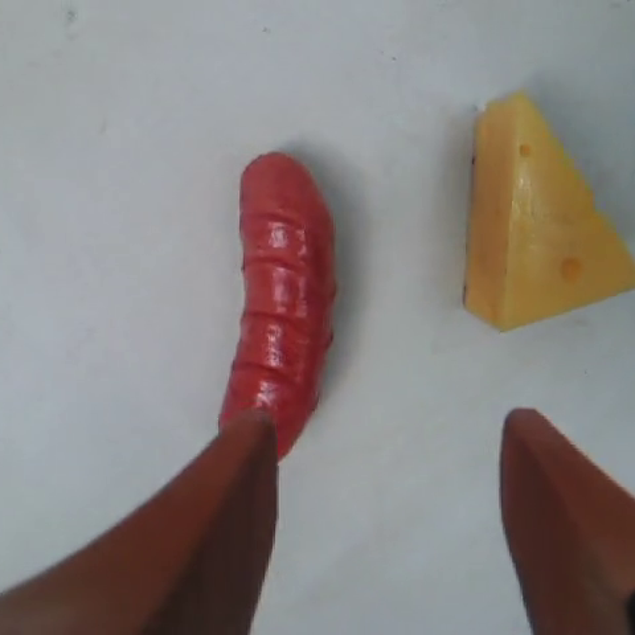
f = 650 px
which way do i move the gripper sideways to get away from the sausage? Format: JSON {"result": "right"}
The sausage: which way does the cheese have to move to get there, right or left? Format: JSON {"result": "left"}
